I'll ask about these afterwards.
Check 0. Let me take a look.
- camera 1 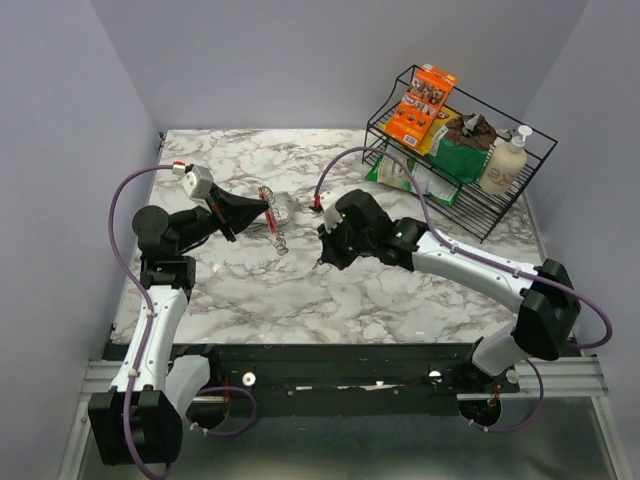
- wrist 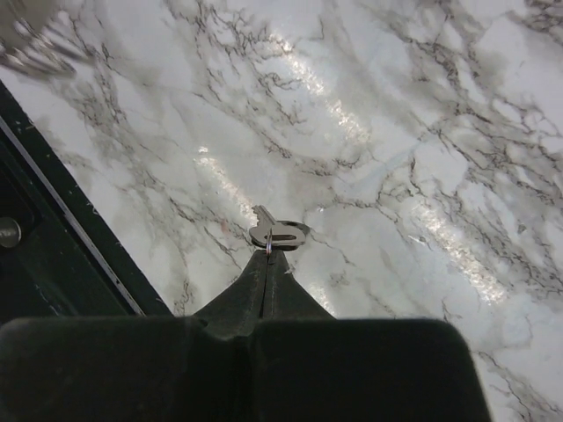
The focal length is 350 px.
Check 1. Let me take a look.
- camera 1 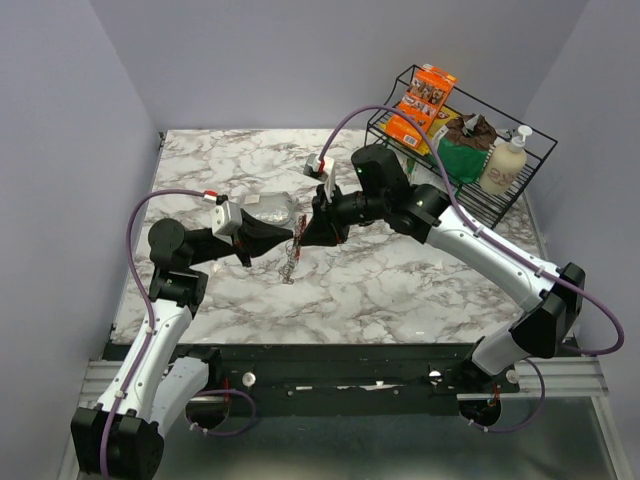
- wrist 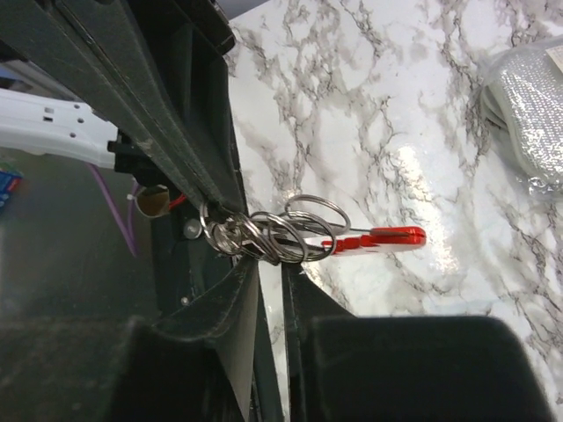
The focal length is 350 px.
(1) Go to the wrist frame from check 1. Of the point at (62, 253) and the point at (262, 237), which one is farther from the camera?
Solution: the point at (62, 253)
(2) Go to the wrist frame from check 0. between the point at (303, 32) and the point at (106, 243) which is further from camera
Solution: the point at (106, 243)
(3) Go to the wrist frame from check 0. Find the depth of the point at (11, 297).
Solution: 343 mm
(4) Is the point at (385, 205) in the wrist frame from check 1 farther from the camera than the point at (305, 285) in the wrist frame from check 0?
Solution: yep
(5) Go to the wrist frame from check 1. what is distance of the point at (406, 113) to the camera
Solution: 429 mm
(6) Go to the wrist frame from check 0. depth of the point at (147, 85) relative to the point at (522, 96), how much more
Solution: 55 mm
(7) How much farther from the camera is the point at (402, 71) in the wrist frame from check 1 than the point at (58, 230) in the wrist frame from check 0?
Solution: 113 mm
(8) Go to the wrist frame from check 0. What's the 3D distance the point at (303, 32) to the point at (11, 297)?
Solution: 375 mm
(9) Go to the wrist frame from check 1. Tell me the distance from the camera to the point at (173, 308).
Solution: 481 mm
